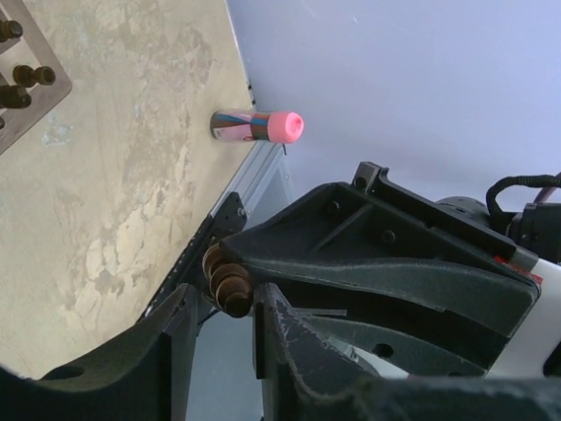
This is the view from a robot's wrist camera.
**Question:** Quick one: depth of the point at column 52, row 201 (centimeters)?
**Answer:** 38.7 centimeters

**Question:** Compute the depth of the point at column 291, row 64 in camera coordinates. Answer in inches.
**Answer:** 28.1 inches

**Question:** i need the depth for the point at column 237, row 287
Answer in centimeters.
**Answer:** 15.0 centimeters

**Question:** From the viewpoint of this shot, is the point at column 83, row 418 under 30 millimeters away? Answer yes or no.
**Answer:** no

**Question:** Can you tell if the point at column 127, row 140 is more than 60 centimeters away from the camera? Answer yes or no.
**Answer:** no

